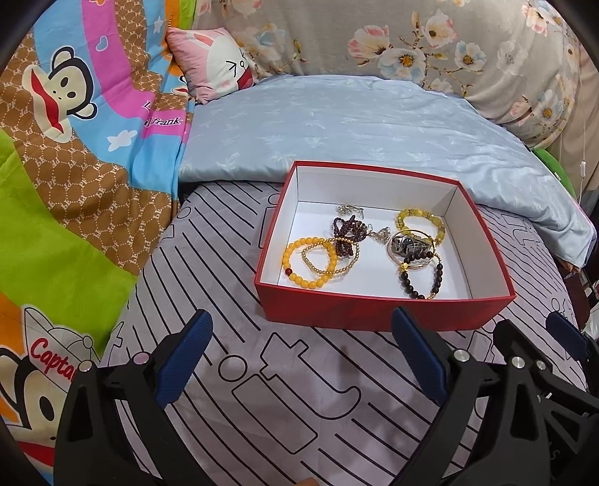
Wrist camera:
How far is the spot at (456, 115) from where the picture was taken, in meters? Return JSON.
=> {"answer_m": 0.630}
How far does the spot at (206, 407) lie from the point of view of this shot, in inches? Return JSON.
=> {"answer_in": 5.8}
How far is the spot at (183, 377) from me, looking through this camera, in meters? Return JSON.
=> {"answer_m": 0.074}
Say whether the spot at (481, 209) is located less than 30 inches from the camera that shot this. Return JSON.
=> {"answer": true}
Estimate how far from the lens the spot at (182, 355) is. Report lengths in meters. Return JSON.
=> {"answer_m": 0.077}
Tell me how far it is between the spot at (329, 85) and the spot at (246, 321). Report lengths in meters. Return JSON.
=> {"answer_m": 0.897}
